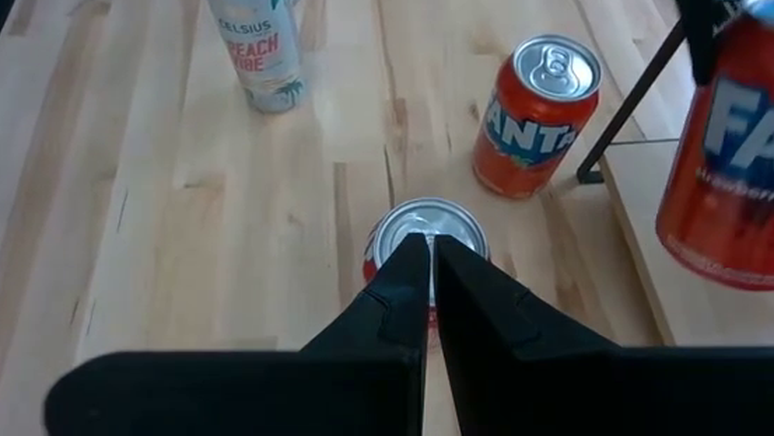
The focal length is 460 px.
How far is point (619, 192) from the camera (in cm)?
32.3
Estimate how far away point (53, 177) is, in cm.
36.6
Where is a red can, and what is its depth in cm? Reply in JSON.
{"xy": [543, 104], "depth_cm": 26.8}
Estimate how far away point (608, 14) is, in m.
0.479
